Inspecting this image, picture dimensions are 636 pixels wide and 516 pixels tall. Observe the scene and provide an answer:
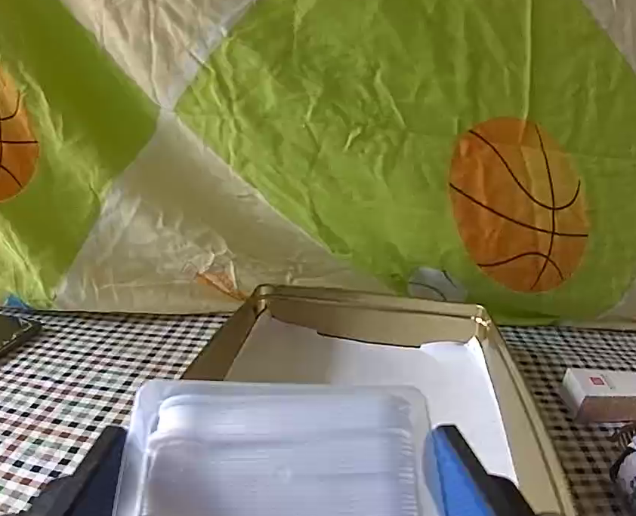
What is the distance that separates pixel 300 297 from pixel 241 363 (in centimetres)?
8.8

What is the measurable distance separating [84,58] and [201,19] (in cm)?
11.9

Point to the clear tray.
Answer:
(278,475)

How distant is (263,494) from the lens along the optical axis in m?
0.094

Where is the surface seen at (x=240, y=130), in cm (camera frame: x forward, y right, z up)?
(38.0, -6.4, 11.0)

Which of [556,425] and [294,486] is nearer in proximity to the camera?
[294,486]

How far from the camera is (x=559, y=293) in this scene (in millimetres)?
420

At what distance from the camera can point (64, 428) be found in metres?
0.255

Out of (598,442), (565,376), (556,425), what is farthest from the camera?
(565,376)

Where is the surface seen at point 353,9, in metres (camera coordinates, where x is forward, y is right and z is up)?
(0.343, 0.033, 0.207)

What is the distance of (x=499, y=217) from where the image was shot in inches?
15.49

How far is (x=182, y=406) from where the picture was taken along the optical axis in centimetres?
10.7

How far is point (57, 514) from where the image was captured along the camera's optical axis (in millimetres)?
67

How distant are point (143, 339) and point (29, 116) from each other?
0.242 metres

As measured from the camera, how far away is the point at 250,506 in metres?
0.092

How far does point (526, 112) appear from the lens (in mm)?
369

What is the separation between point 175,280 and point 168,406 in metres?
0.335

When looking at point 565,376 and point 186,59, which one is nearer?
point 565,376
